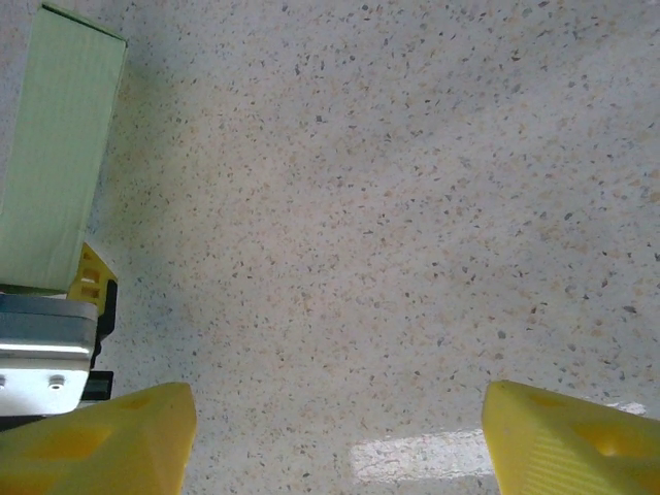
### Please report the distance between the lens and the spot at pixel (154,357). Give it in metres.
Around 0.307 metres

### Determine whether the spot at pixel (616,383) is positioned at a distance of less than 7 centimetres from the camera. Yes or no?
No

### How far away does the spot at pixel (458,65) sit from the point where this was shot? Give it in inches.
Around 7.3 inches

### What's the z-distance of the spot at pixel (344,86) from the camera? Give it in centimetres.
Around 21.2 centimetres

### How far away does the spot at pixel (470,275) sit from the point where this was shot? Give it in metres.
Around 0.189 metres

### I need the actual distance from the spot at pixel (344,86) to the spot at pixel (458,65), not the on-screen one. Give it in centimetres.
Around 5.8 centimetres

